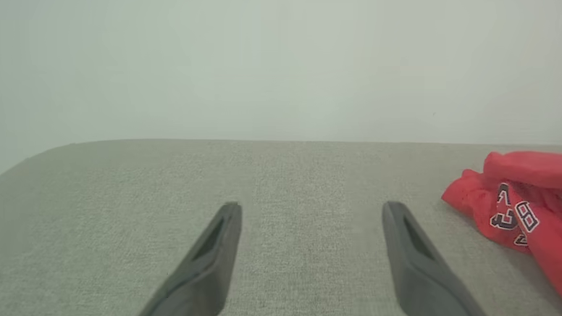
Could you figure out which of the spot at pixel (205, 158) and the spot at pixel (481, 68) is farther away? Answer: the spot at pixel (481, 68)
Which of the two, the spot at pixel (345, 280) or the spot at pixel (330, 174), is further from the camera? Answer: the spot at pixel (330, 174)
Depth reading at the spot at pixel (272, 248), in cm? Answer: 26.3 centimeters
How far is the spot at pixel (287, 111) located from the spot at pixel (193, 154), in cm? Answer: 24.6 centimeters
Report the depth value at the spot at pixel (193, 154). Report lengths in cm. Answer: 42.6 centimeters
